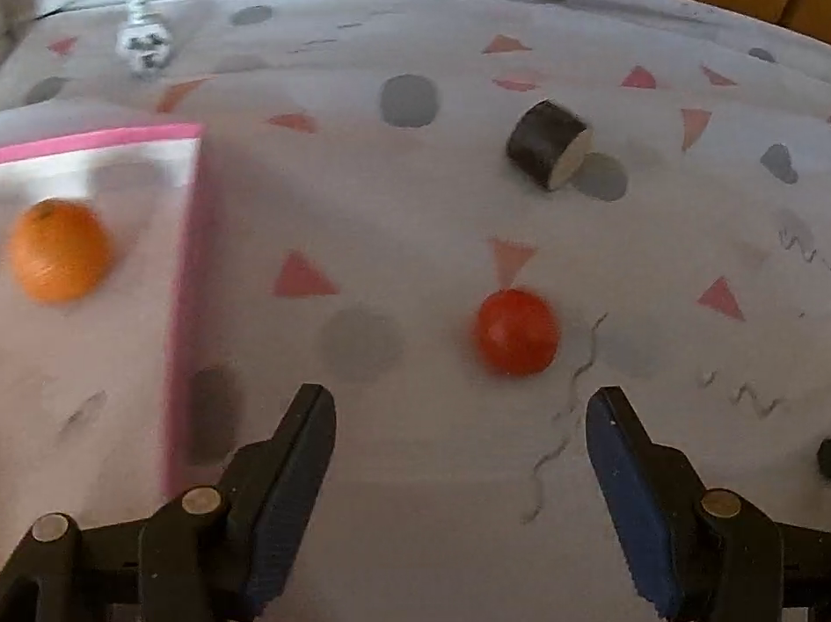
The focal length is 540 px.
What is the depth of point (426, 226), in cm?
21.9
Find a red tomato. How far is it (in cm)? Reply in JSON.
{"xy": [514, 328], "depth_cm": 17.5}
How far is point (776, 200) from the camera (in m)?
0.275
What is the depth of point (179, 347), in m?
0.142
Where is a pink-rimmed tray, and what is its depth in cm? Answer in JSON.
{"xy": [40, 410], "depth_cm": 13.7}
